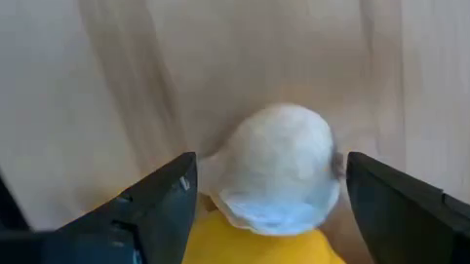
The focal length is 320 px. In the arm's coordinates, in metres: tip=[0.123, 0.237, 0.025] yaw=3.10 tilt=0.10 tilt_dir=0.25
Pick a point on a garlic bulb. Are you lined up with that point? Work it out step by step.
Garlic bulb: at (281, 169)
Going straight down, the gripper lands at: (281, 168)
Error right in the picture ~ 0.000 m
Error up in the picture ~ 0.004 m
Picture right, in the arm's axes = (cos(yaw), sin(yaw)) = (cos(3.10), sin(3.10)) = (-0.999, 0.042)
Picture up, in the arm's axes = (-sin(yaw), cos(yaw)) = (-0.042, -0.999)
Move = error right * picture right + error up * picture up = 0.000 * (-0.999, 0.042) + 0.004 * (-0.042, -0.999) = (0.000, -0.004) m
Target = tip + move = (0.123, 0.237) + (0.000, -0.004) = (0.123, 0.233) m
Distance to move = sqrt(0.000**2 + (-0.004)**2) = 0.004 m
Lined up (within 0.02 m)? 0.004 < 0.02, so yes
